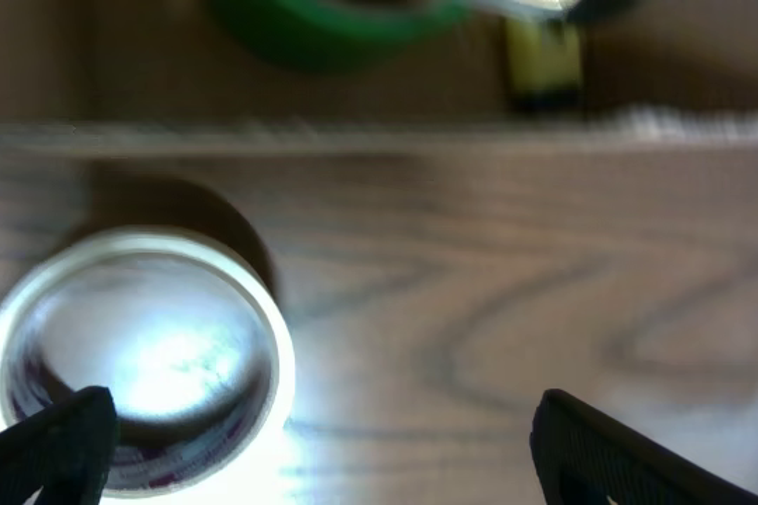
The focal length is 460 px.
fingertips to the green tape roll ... left by 0.007 m; up by 0.068 m; forward by 0.083 m
